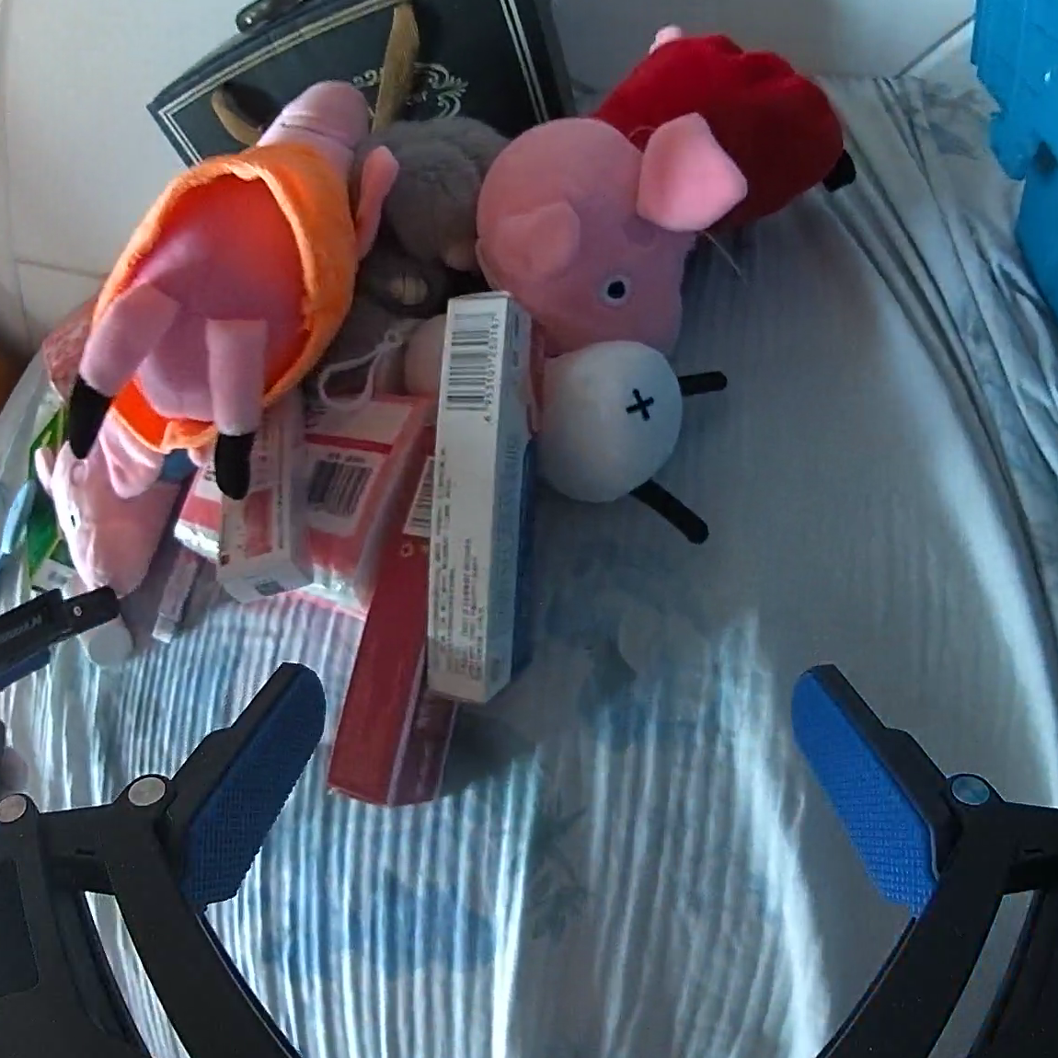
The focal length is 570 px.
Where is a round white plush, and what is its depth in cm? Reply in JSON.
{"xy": [613, 400], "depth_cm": 18.9}
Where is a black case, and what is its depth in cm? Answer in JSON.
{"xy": [489, 59], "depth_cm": 26.5}
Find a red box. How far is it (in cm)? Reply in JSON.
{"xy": [393, 736], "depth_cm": 17.2}
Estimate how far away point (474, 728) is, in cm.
20.9
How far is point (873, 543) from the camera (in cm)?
20.1
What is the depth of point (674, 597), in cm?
21.3
